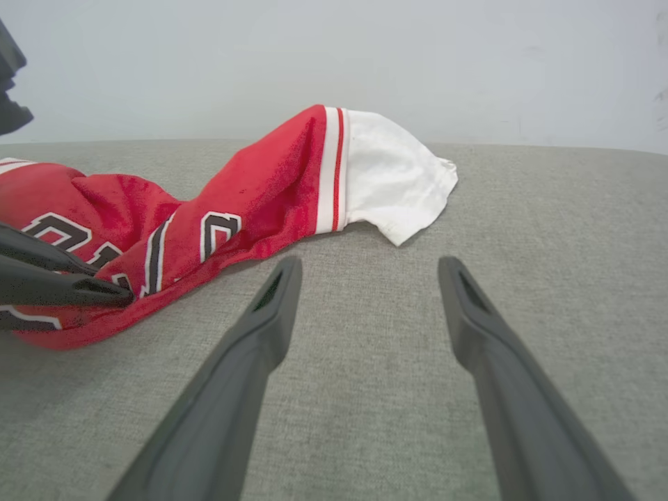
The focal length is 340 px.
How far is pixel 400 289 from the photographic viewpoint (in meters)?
0.19

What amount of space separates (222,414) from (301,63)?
0.54 m

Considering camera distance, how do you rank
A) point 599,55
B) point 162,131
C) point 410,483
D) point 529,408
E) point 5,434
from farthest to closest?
1. point 162,131
2. point 599,55
3. point 5,434
4. point 410,483
5. point 529,408

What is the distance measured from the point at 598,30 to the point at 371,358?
53.8cm

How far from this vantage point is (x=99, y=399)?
15.9 cm

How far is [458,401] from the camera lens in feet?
0.46

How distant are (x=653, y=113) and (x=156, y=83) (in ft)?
2.54

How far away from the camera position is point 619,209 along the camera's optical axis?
0.24 meters

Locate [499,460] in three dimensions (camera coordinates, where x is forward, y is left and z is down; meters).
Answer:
(0.062, -0.032, 0.041)

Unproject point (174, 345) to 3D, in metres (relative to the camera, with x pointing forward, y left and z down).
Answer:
(0.177, 0.079, 0.047)

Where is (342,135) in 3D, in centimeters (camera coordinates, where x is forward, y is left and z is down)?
(23.1, -0.6, -7.9)

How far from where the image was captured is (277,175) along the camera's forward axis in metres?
0.22

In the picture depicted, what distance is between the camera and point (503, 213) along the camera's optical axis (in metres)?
0.24

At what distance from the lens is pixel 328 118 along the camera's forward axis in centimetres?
22.9

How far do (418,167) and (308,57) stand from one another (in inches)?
13.93

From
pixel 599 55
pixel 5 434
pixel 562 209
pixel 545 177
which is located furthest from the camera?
pixel 599 55

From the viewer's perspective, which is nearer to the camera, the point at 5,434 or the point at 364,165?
the point at 5,434

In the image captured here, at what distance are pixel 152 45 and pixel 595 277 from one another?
646 mm

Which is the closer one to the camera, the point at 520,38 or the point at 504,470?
the point at 504,470

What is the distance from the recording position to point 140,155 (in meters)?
0.38

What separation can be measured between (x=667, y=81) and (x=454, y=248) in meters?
0.50

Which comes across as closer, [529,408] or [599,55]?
[529,408]

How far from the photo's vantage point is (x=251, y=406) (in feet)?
0.24
